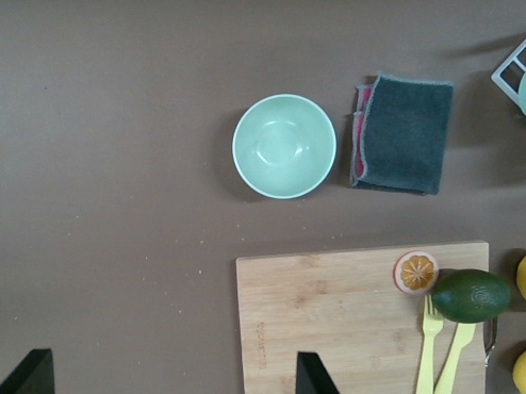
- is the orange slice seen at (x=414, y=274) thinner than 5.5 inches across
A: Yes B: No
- A
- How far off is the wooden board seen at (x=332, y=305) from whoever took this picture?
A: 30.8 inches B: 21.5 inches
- B
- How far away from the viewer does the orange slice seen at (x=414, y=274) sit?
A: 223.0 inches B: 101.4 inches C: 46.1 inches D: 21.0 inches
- D
